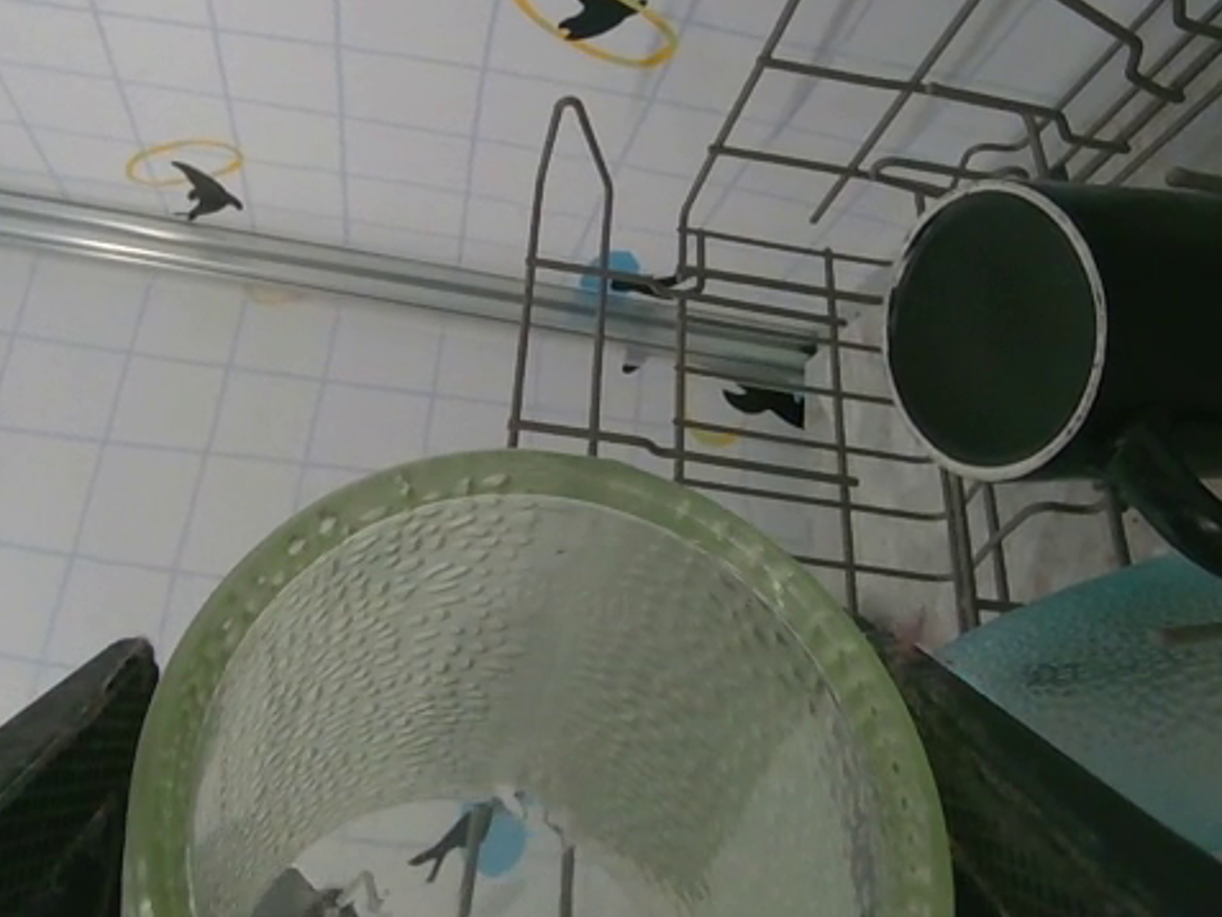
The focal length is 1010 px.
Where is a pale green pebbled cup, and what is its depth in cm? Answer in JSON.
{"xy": [554, 626], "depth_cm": 11.0}
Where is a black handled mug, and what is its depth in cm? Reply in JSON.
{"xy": [1100, 331], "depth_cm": 23.0}
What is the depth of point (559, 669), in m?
0.115
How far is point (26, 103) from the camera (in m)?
0.675
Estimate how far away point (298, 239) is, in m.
0.798
